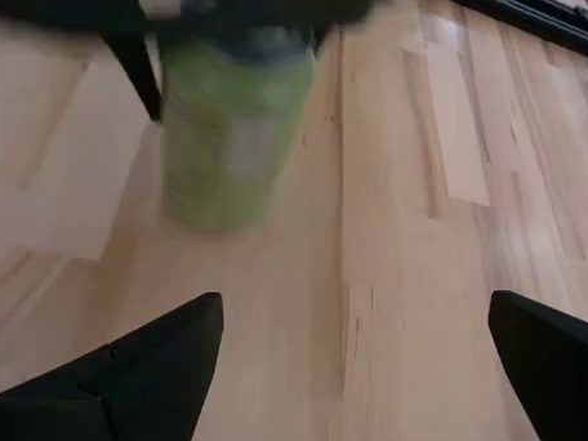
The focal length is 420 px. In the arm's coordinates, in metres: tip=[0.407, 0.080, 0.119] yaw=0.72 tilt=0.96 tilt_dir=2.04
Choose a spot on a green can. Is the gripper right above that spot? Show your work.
Green can: pixel (237, 78)
Where the gripper would land: (256, 399)
Error right in the picture ≈ -0.040 m
Error up in the picture ≈ 0.088 m
Picture right, in the arm's axes = (cos(yaw), sin(yaw)) = (cos(0.72), sin(0.72)) = (0.752, 0.659)
Picture up, in the arm's axes = (-sin(yaw), cos(yaw)) = (-0.659, 0.752)
Move = error right × picture right + error up × picture up = -0.040 × (0.752, 0.659) + 0.088 × (-0.659, 0.752) = (-0.088, 0.040) m
Goal = tip + move = (0.407, 0.080) + (-0.088, 0.040) = (0.319, 0.120) m
Length of the move = √((-0.088)² + 0.040²) = 0.097 m
Lined up (within 0.02 m)? 0.097 ≥ 0.02, so no
